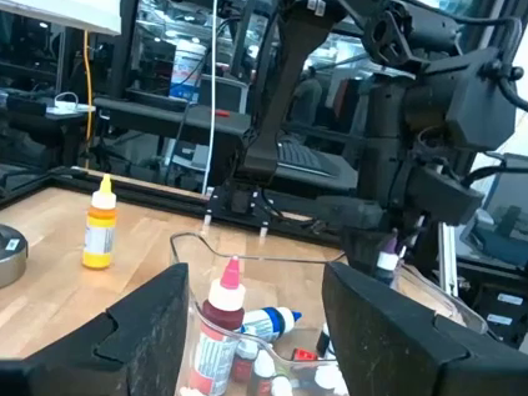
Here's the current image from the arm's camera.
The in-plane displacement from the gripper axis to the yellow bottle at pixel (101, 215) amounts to 15.6 centimetres to the left and 11.2 centimetres down.
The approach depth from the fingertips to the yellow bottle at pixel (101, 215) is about 35.5 centimetres.
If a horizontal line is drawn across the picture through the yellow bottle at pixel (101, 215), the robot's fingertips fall below it.
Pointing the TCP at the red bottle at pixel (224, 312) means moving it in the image down.
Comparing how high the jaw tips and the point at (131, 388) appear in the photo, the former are higher.
